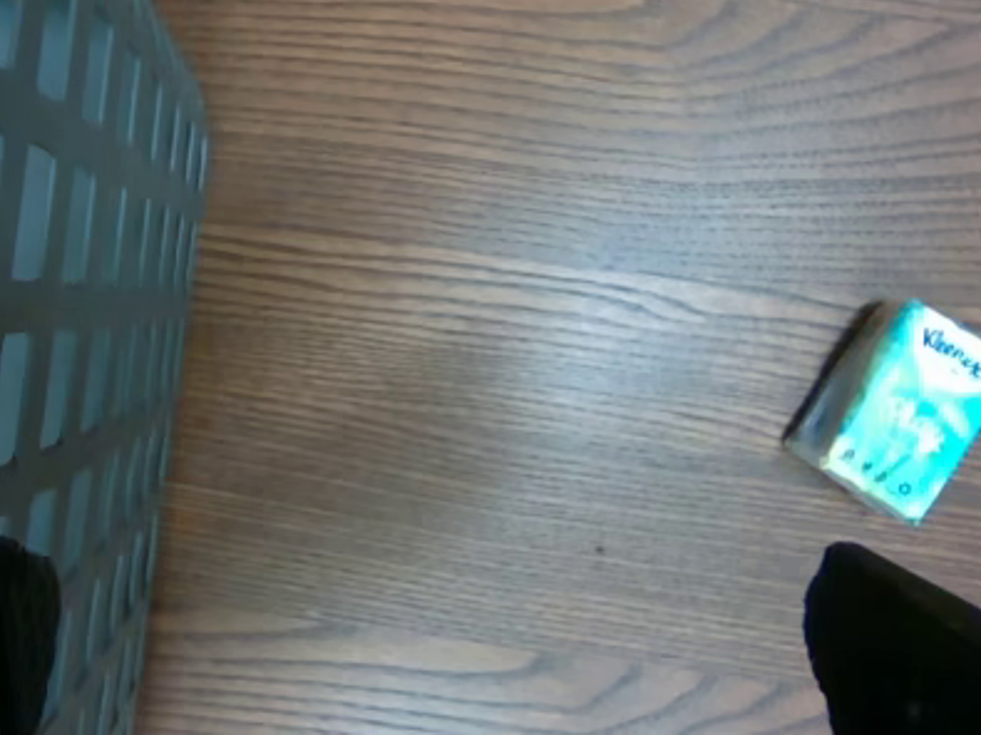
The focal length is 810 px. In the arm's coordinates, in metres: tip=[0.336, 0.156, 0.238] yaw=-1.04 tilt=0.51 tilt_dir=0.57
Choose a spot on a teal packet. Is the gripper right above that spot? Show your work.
Teal packet: pixel (915, 386)
Where the gripper would land: (436, 400)
Gap right in the image ≈ 0.183 m
Gap up in the image ≈ 0.009 m
Image right, in the arm's axes = (cos(yaw), sin(yaw)) = (cos(-1.04), sin(-1.04)) = (0.506, -0.862)
Image up, in the arm's axes = (-sin(yaw), cos(yaw)) = (0.862, 0.506)
Move = gap right × image right + gap up × image up = 0.183 × (0.506, -0.862) + 0.009 × (0.862, 0.506) = (0.100, -0.153) m
Target = tip + move = (0.336, 0.156) + (0.100, -0.153) = (0.436, 0.003) m
Distance to move = √(0.100² + (-0.153)²) = 0.183 m
Lined up (within 0.02 m)? 0.183 ≥ 0.02, so no
